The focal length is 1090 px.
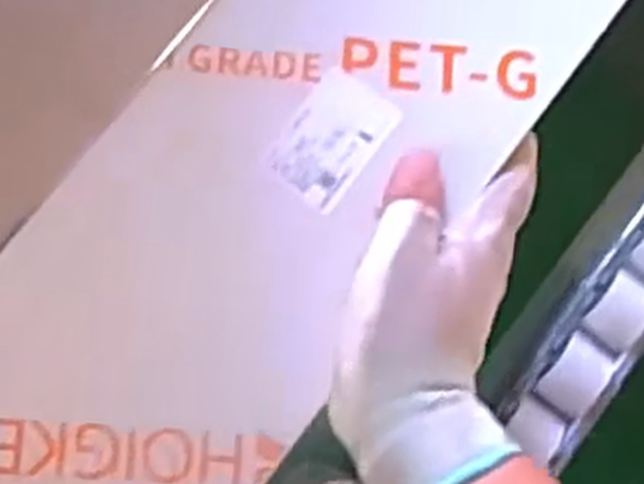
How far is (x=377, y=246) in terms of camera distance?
1.516ft

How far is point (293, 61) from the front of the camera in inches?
19.87

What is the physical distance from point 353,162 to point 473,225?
6.3cm

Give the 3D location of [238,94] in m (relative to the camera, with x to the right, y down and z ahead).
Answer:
(-0.038, -0.068, 0.498)

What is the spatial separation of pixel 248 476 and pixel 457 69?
20.8cm

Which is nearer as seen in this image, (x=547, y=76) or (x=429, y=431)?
(x=429, y=431)

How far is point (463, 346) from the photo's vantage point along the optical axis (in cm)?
46.6

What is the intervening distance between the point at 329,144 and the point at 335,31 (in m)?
0.05

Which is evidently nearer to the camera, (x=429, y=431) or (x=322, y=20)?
(x=429, y=431)

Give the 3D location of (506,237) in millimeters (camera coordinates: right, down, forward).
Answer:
(83, -3, 490)

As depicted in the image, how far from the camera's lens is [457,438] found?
43.1 cm

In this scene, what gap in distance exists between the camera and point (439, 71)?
1.667 feet

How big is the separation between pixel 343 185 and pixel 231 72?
0.07m

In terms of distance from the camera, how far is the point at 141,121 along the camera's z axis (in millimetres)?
492

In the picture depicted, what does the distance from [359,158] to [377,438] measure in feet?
0.42

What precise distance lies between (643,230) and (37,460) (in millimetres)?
301

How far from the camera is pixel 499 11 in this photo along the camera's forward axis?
1.693 ft

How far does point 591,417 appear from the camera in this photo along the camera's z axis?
517 mm

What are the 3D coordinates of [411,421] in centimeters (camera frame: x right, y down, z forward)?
(3.5, 7.0, 44.0)

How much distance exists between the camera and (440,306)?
1.471ft
